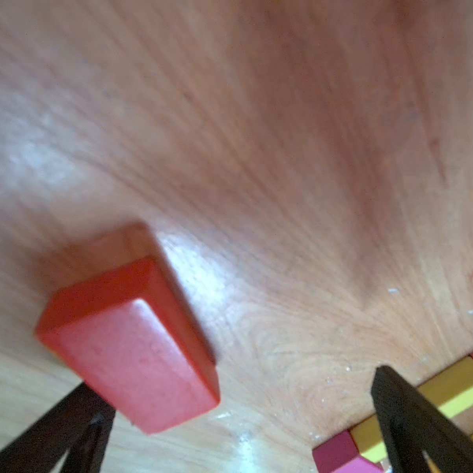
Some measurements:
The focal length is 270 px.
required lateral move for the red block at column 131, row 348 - Left.
